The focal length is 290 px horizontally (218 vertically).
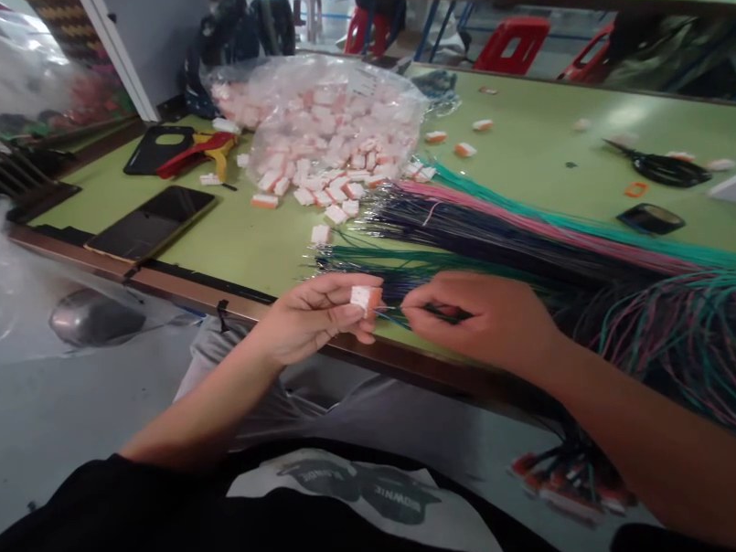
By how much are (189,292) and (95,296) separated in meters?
0.292

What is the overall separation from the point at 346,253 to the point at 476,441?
1.221 ft

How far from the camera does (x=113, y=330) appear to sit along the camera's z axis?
424 millimetres

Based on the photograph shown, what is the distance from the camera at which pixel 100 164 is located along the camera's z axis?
373mm

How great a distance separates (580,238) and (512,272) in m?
0.124

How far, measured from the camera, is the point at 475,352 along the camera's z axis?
194 millimetres

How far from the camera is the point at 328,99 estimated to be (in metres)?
0.471

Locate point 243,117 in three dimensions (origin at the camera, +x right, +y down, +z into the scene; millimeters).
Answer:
(-191, -324, 435)

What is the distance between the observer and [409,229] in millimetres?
385

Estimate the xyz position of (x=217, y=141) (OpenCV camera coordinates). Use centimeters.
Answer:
(-23.0, -27.4, 42.0)

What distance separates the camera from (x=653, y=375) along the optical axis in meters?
0.293

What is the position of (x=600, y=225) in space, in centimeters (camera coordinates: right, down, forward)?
(28.3, -8.2, 45.7)

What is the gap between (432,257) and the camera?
0.365 m

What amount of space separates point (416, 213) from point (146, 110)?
517mm

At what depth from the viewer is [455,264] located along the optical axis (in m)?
0.363

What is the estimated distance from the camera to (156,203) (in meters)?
0.802
